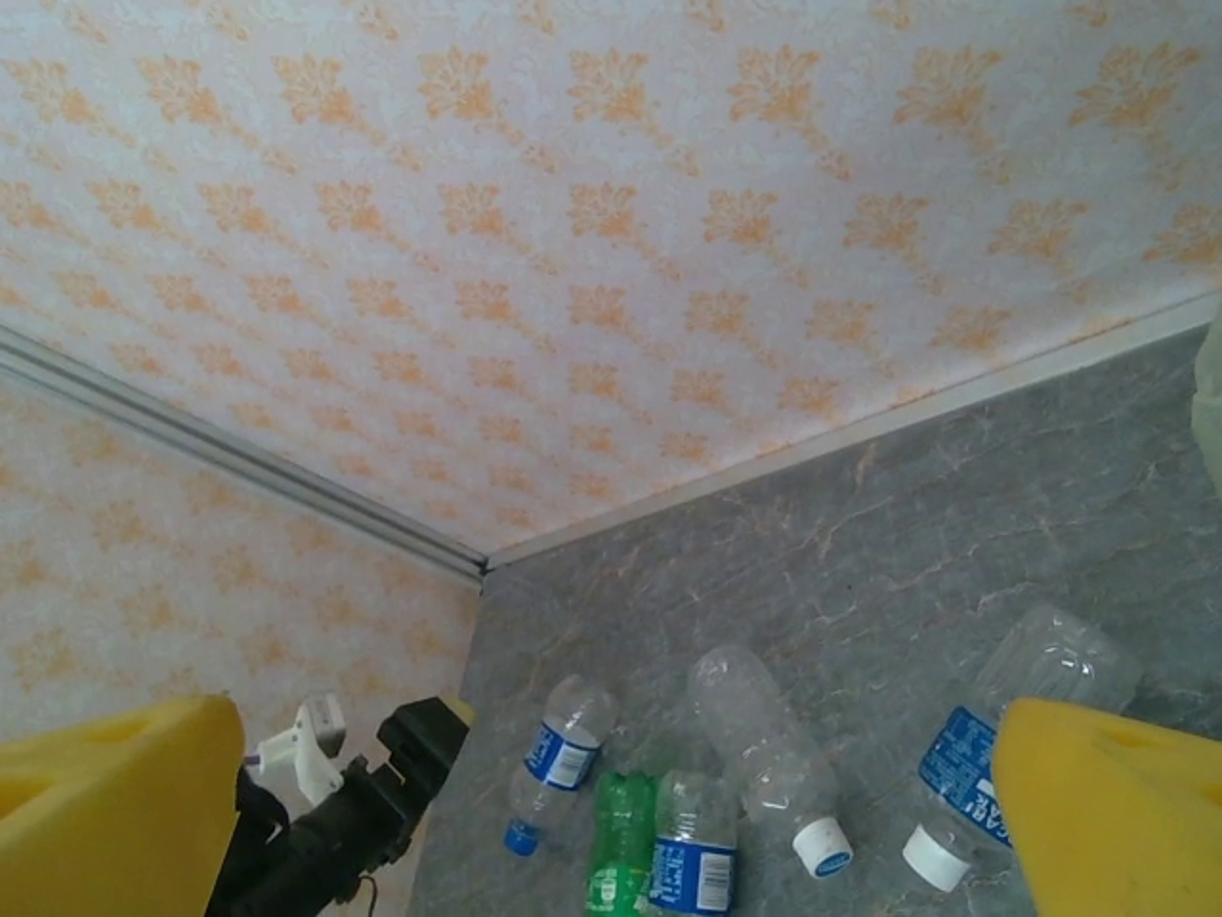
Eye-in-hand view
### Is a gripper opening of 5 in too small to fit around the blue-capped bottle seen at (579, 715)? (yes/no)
No

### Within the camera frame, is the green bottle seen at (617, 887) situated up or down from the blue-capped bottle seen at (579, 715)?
down

